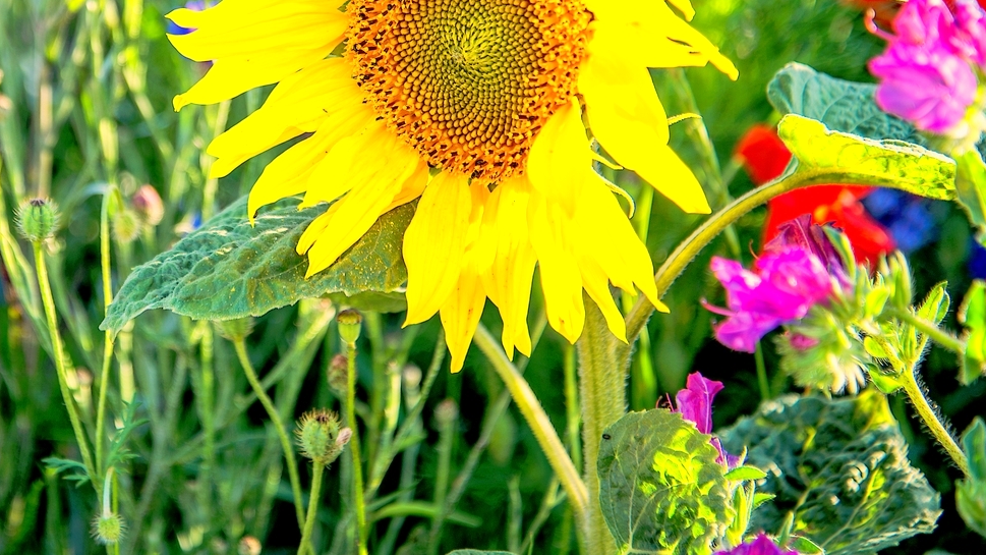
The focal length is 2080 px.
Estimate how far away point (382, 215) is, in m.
0.519
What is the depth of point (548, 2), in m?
0.481
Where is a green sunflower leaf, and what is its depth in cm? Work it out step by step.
Location: (265, 267)
Edges: (118, 291), (402, 252)
Apparent size = sqrt((402 - 118)**2 + (291 - 252)**2) = 287 px
Real size ~ 6.9 cm
Distance from the camera = focal length * real size / apparent size = 2080 * 6.9 / 287 = 50.0 cm
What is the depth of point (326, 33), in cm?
51.6
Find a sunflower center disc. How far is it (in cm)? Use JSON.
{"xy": [469, 43], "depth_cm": 49.7}
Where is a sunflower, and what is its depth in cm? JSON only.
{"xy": [464, 63], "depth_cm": 49.9}
